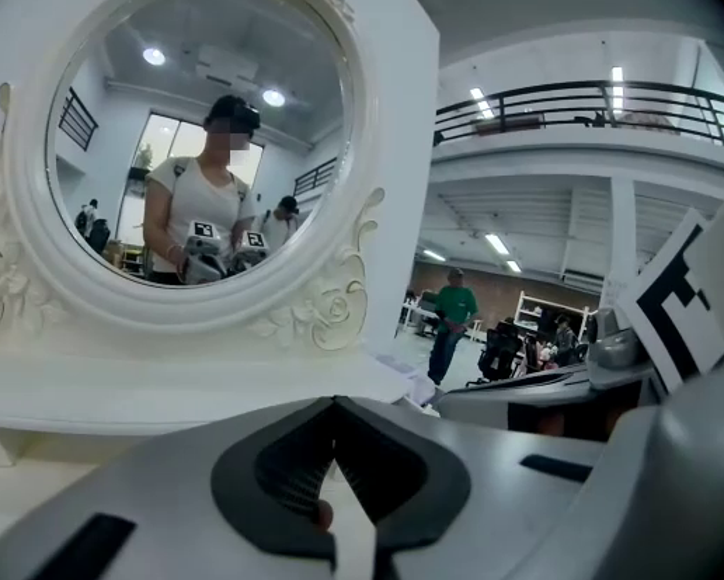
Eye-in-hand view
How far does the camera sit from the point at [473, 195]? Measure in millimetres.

2682 millimetres

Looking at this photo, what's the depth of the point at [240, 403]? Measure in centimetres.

18.9 centimetres

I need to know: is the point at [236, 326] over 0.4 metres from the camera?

No

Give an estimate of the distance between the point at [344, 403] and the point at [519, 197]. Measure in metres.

3.214 metres

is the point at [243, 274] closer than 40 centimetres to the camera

Yes

